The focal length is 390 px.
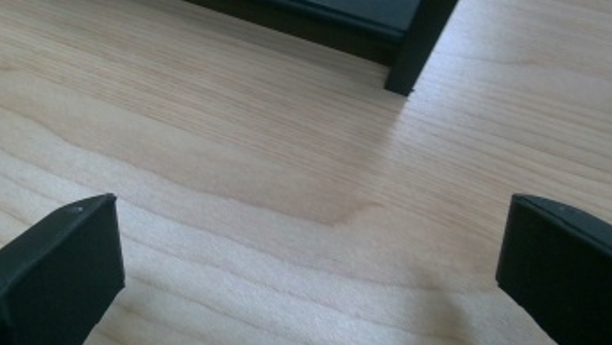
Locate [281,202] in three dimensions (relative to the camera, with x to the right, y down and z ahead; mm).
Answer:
(-8, 9, 118)

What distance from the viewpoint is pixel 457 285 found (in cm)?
11.1

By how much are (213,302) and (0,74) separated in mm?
114

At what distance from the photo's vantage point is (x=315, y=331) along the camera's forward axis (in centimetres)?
9.8

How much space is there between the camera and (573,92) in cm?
16.5

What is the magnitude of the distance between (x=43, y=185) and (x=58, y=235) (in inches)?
2.37

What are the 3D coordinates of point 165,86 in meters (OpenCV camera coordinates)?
(-0.051, -0.031, 0.137)

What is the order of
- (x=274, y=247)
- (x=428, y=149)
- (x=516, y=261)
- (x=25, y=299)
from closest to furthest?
(x=25, y=299) → (x=516, y=261) → (x=274, y=247) → (x=428, y=149)

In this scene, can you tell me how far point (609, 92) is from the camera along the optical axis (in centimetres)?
16.8

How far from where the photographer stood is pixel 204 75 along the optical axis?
0.142 metres

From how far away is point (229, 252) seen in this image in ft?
0.349

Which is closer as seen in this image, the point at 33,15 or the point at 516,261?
the point at 516,261

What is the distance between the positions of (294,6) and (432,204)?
0.086 metres

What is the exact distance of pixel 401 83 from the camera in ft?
0.481

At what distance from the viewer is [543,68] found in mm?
171

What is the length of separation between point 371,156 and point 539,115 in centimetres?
7.2

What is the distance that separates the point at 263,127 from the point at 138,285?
0.064m

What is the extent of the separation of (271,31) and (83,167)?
0.091 m

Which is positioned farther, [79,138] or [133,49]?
[133,49]

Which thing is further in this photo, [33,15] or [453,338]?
[33,15]

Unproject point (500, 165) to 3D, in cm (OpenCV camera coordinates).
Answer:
(6.6, -0.2, 13.8)

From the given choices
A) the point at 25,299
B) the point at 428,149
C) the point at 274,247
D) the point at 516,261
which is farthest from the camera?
the point at 428,149

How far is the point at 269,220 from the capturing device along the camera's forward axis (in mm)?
114
